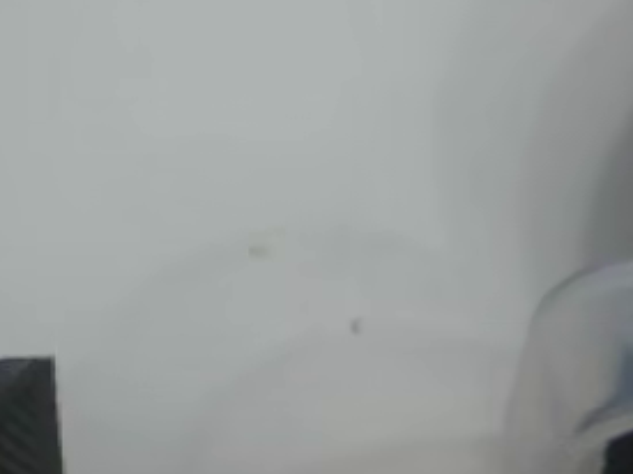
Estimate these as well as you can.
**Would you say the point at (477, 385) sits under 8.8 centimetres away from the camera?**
no

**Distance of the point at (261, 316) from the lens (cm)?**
~22.1 centimetres

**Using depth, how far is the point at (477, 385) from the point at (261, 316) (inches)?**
~1.6 inches

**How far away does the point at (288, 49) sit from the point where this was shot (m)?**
~0.263 metres

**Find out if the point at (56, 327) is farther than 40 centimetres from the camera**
no

